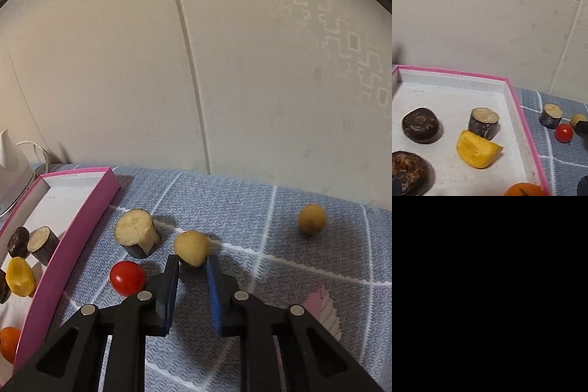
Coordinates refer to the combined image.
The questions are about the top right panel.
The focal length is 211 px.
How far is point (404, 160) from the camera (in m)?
0.175
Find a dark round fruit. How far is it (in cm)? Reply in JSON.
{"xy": [408, 173], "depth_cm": 16.9}
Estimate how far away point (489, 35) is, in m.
0.360
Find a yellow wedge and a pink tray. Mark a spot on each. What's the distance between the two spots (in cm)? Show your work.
Yellow wedge: at (478, 149), depth ≈ 20.7 cm
Pink tray: at (502, 161), depth ≈ 23.8 cm
Difference in the image plane ≈ 3.2 cm
Depth difference = 23.8 - 20.7 = 3.1 cm
Straight-line distance = √(difference in the image plane² + depth difference²) = √(3.2² + 3.1²) = 4.5 cm
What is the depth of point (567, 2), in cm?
31.3
